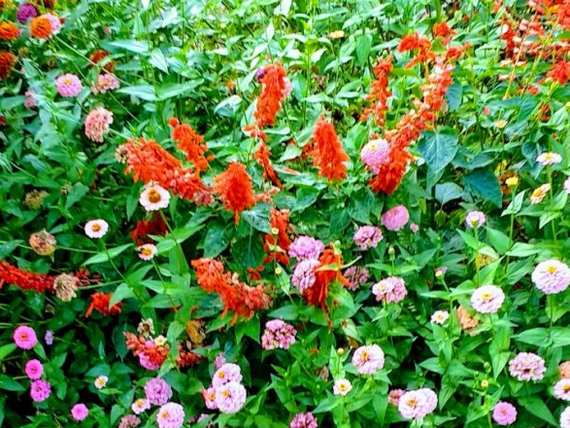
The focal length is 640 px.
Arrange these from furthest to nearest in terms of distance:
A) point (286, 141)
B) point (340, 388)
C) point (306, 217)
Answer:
point (286, 141), point (306, 217), point (340, 388)

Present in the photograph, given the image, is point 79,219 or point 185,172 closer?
point 185,172

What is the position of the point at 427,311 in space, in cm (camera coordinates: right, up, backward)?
(31, -22, -142)

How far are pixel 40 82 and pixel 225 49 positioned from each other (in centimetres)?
50

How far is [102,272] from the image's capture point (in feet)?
5.18

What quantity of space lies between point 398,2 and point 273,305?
1.01 meters

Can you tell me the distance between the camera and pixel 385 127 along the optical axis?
1541mm

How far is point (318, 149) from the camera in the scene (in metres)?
1.28

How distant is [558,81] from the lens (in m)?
1.45

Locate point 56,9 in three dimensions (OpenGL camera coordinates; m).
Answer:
(-0.69, 0.62, -1.93)

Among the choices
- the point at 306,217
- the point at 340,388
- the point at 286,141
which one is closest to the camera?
the point at 340,388

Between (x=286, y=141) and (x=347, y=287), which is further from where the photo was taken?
(x=286, y=141)

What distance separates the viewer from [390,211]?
1.41 metres

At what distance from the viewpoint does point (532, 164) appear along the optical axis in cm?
141

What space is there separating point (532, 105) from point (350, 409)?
0.77 metres

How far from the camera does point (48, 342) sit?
160cm

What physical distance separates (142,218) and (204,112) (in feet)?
1.35

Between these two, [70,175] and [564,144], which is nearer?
[564,144]

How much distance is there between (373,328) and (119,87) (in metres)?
1.02

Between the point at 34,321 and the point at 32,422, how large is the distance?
0.25 meters

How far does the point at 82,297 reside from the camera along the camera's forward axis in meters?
1.71

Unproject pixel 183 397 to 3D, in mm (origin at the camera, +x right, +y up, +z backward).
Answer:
(-228, -409, -1425)

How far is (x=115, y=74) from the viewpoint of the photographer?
1.82 m
